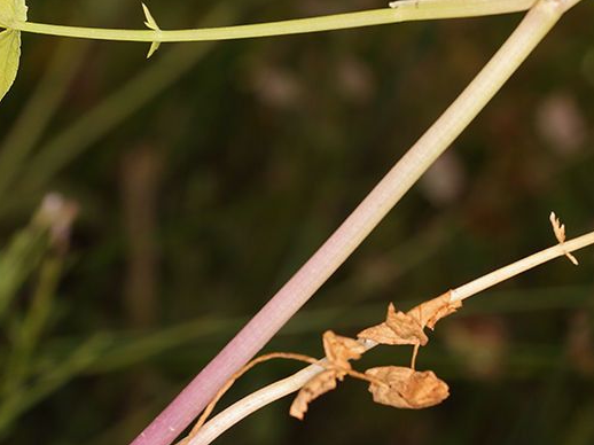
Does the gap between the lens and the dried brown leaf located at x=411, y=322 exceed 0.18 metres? yep
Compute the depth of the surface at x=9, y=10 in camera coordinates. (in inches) The camera is 16.3 inches from the surface at x=9, y=10.
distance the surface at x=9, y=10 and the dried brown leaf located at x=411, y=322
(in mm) Roughly 100 millimetres.
